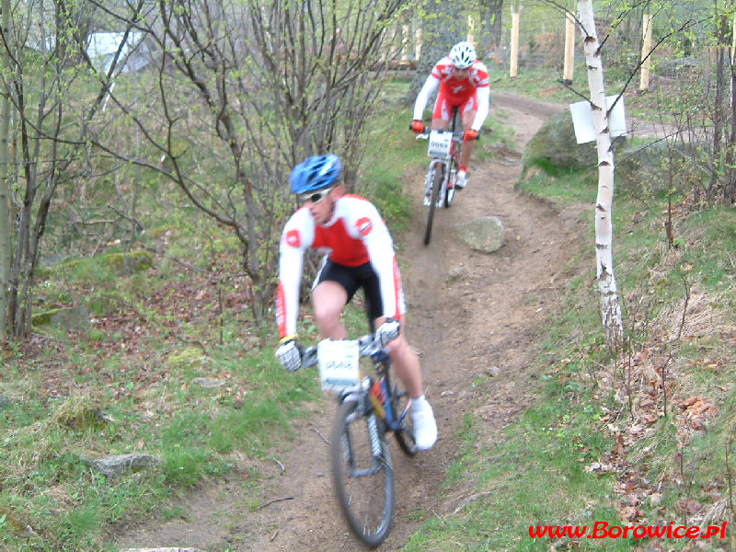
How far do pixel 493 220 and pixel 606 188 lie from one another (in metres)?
4.40

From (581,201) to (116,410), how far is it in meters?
6.44

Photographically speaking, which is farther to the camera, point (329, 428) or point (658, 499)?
point (329, 428)

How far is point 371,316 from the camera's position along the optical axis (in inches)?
180

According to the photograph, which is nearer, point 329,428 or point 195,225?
point 329,428

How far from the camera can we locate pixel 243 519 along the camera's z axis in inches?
177

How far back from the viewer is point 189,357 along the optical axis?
22.3 feet

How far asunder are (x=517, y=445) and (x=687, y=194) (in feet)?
12.7

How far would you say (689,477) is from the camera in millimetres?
3459

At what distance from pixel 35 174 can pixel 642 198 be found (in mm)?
6648

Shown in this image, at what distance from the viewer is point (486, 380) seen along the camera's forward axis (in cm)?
604

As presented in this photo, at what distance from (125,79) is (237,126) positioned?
1869mm

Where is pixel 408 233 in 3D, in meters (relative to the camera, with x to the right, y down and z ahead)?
(0.58, -0.61, 9.61)

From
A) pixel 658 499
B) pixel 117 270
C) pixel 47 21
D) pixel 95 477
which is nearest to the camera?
pixel 658 499

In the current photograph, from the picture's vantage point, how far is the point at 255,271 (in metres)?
7.24

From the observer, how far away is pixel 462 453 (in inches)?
194

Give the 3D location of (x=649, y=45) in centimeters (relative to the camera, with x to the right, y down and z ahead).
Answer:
(296, -242, 709)

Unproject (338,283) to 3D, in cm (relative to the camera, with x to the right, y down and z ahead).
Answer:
(-19, 5, 437)

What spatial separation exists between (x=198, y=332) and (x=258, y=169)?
1991 millimetres

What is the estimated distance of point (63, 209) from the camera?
1234cm

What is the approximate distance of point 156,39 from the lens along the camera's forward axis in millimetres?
5727

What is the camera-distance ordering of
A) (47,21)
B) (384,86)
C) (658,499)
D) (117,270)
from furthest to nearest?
1. (117,270)
2. (384,86)
3. (47,21)
4. (658,499)
